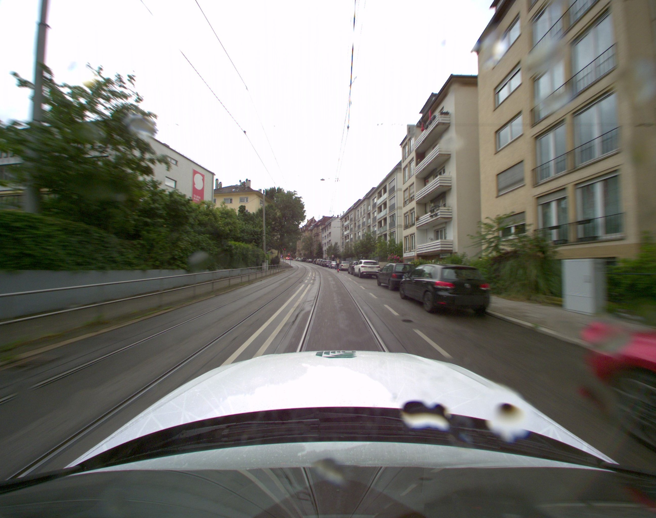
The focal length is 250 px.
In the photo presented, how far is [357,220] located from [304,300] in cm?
5553

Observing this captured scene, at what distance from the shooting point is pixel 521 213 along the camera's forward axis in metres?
13.8

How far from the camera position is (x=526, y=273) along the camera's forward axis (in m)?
8.98

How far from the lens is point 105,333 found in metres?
5.25

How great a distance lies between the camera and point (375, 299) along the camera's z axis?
9375 millimetres

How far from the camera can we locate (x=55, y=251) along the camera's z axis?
688 centimetres

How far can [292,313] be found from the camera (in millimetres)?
6948

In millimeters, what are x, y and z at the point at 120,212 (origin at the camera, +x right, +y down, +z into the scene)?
(-8087, -1680, 9355)

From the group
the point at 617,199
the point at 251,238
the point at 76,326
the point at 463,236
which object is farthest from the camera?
the point at 251,238

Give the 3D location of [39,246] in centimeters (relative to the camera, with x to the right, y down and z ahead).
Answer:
(-790, -28, 662)

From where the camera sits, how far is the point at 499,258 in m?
10.5

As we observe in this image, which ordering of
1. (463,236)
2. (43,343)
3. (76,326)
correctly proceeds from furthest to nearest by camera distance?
(463,236)
(76,326)
(43,343)

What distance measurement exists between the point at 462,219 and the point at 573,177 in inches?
418

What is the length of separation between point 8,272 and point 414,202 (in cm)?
2700

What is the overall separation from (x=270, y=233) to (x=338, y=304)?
45.4m

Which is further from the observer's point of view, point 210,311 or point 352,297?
point 352,297

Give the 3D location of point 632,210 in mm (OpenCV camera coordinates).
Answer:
(9462, -1484, 7754)

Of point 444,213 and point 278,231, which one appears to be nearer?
point 444,213

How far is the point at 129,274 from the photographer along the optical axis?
955cm

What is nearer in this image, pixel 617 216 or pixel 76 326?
pixel 76 326

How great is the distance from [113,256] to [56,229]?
1971 mm

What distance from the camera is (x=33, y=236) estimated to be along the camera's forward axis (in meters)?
6.42

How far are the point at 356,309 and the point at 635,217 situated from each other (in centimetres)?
925
